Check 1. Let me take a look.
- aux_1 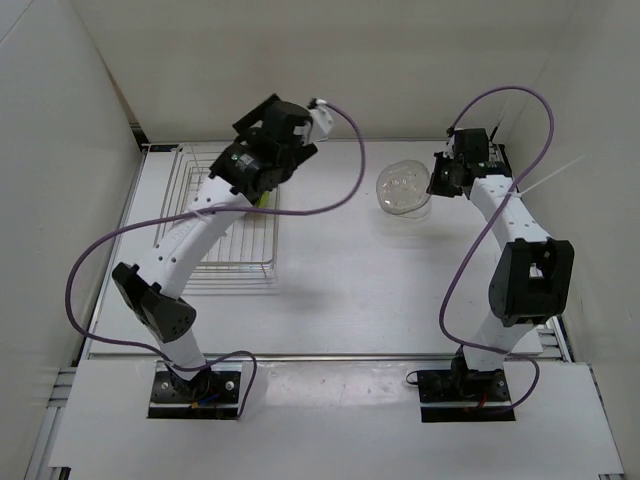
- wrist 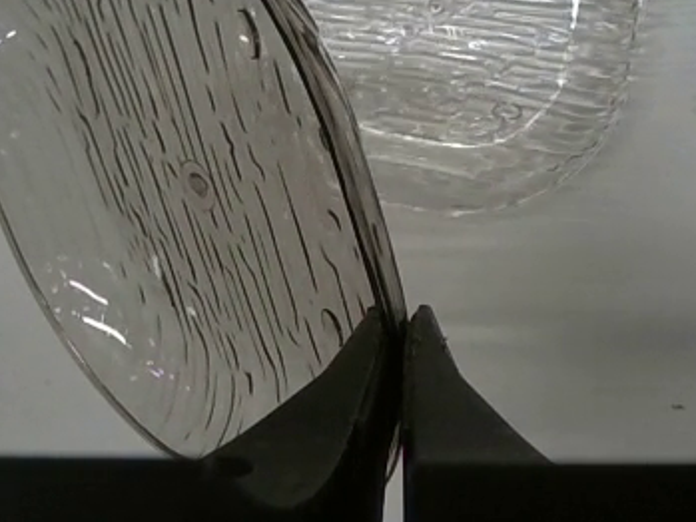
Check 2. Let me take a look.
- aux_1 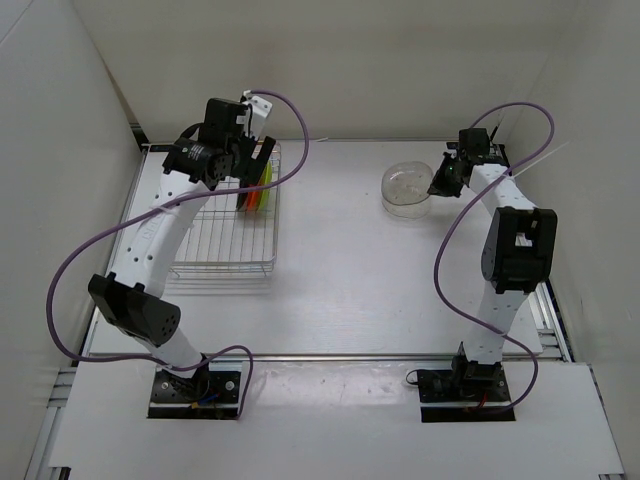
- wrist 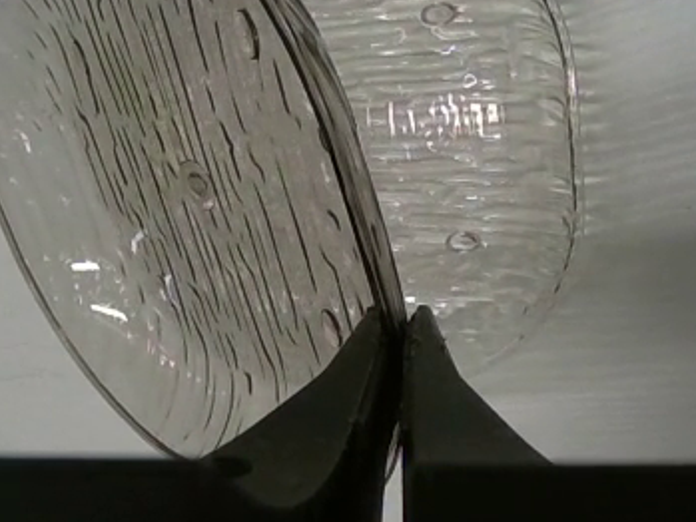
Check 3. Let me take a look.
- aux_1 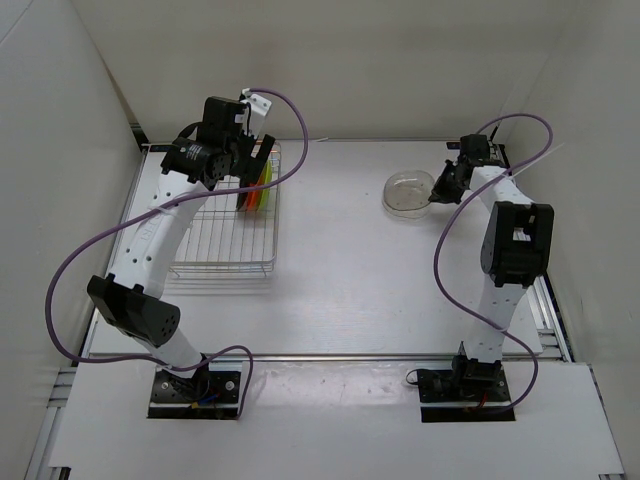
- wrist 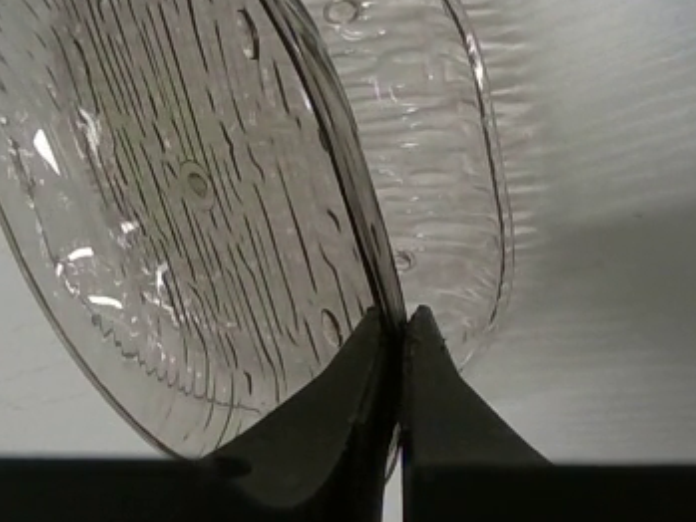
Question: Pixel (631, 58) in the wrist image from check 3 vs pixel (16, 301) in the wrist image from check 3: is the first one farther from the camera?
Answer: no

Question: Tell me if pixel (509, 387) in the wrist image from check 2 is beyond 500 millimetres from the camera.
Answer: no

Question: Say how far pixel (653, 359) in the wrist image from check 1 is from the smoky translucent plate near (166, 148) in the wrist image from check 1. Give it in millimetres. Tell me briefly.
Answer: Approximately 187 millimetres.

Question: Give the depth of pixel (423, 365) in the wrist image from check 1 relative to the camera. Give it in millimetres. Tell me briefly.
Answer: Somewhere near 111 millimetres.

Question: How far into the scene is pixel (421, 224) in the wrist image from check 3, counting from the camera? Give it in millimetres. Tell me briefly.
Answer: Looks like 199 millimetres.

